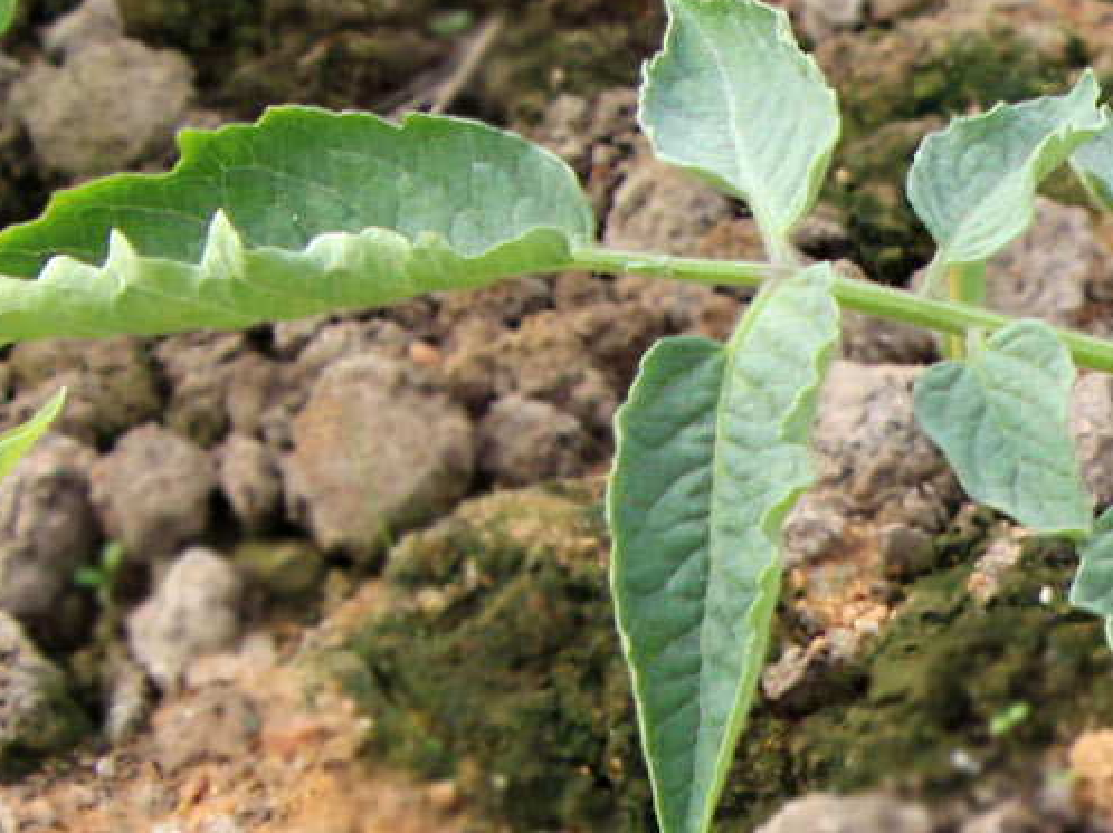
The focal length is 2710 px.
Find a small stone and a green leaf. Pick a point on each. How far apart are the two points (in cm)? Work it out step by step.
Small stone: pixel (376, 454), depth ≈ 32.4 cm
Green leaf: pixel (224, 242), depth ≈ 24.2 cm
Offset in the image plane ≈ 2.6 cm
Depth offset = 32.4 - 24.2 = 8.2 cm
Distance = sqrt(offset in the image plane^2 + depth offset^2) = sqrt(2.6^2 + 8.2^2) = 8.6 cm
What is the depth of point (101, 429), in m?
0.343
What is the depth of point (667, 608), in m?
0.242
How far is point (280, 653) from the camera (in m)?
0.316
